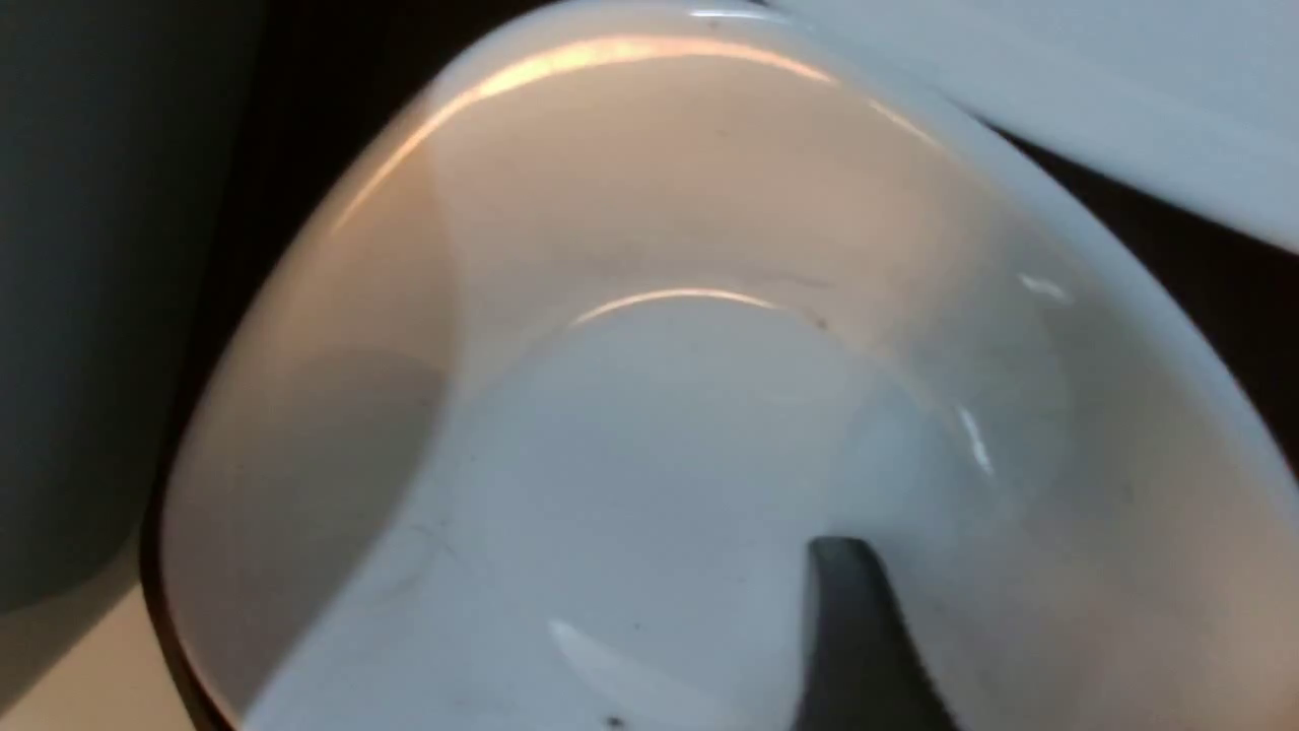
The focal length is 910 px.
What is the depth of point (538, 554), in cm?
14.5
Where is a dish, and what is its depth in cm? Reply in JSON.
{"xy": [650, 405], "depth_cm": 13.6}
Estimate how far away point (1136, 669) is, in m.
0.11
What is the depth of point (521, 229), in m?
0.13
